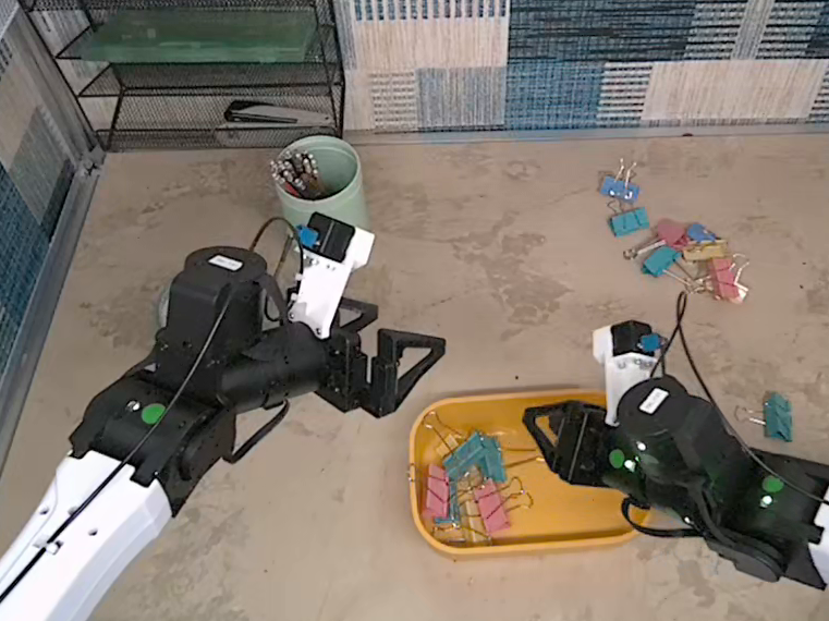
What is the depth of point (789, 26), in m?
1.137
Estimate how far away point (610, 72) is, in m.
1.191
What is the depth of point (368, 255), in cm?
66.3
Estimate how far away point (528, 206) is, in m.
1.154
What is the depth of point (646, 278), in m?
1.064
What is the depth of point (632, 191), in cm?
115.5
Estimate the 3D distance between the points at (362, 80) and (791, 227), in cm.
62.7
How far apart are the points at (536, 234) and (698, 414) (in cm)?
53.3
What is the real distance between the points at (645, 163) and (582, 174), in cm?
9.7
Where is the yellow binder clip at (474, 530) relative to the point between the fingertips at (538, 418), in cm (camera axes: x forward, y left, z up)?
4.1, 6.2, -12.4
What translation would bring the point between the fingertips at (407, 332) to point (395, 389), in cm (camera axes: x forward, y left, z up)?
-7.3, 0.6, -3.5
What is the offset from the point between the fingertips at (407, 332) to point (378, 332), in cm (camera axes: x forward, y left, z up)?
-9.3, 1.8, 1.3
